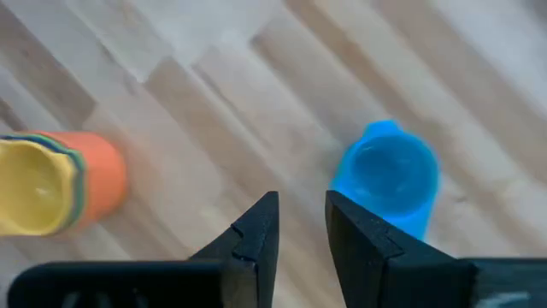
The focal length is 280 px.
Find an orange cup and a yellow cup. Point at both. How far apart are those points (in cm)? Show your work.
Orange cup: pixel (105, 176), depth ≈ 22.7 cm
Yellow cup: pixel (38, 171), depth ≈ 21.6 cm
Difference across the image ≈ 4.6 cm
Depth difference = 22.7 - 21.6 = 1.1 cm
Distance = √(difference across the image² + depth difference²) = √(4.6² + 1.1²) = 4.7 cm
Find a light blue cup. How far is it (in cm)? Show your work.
Pixel: (386, 178)
Edge pixels: (350, 148), (434, 197)
Span in pixels = √((434 - 350)² + (197 - 148)²) = 97 px
Physical span ≈ 6.7 cm
Depth = focal length · physical span / span in pixels = 280 · 6.7 / 97 = 19.3 cm
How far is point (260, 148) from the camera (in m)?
0.239
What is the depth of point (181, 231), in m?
0.261
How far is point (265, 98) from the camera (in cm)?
23.3
